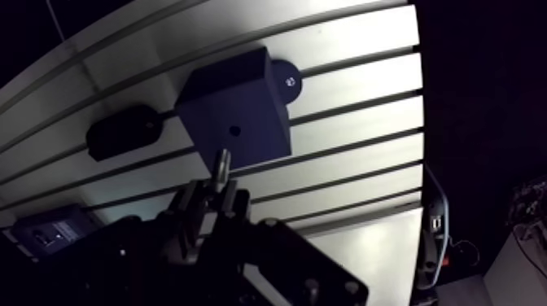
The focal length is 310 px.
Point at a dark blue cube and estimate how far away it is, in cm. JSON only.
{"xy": [230, 107], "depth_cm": 23.3}
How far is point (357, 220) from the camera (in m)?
0.42
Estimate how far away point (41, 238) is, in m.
0.45
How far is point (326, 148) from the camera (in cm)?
34.6
